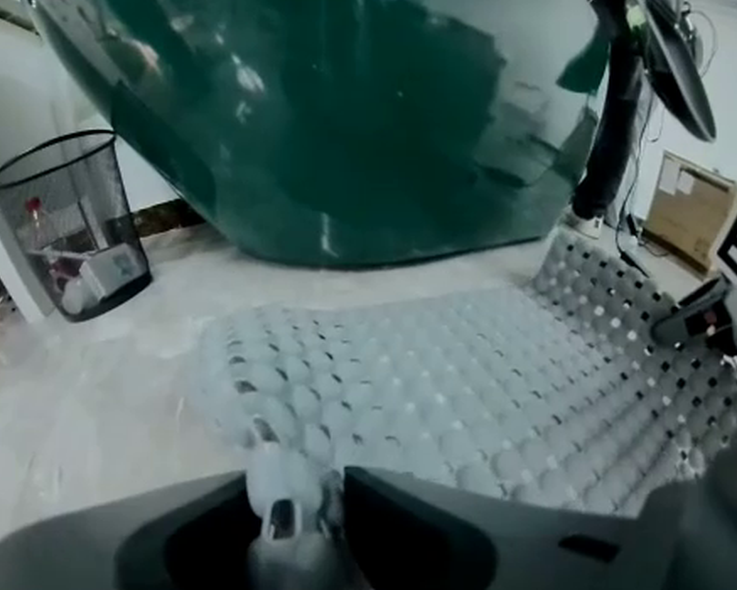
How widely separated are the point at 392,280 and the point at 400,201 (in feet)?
0.345

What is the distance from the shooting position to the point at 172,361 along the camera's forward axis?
20.2 cm

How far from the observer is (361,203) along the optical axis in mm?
316

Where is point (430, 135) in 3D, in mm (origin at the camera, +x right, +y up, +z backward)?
(77, 185, -287)

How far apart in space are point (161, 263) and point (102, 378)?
35.2 centimetres

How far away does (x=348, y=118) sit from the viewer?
0.806 feet

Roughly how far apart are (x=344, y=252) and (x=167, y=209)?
680mm

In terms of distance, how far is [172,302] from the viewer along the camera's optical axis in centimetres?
30.0

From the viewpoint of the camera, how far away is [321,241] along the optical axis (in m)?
0.342

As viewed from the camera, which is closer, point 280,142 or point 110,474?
point 110,474

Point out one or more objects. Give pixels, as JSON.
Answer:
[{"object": "dark green bathtub", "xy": [329, 83]}, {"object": "wire waste bin", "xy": [68, 218]}]

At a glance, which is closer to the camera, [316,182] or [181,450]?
[181,450]

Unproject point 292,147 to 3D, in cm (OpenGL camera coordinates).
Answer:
(-7.4, 16.1, -25.5)

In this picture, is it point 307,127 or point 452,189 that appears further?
point 452,189

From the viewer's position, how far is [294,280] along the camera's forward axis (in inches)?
13.93

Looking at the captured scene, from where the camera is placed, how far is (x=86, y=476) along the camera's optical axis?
86mm

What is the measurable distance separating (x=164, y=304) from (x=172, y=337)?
0.335ft

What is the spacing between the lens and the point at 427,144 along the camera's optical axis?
29.2 cm
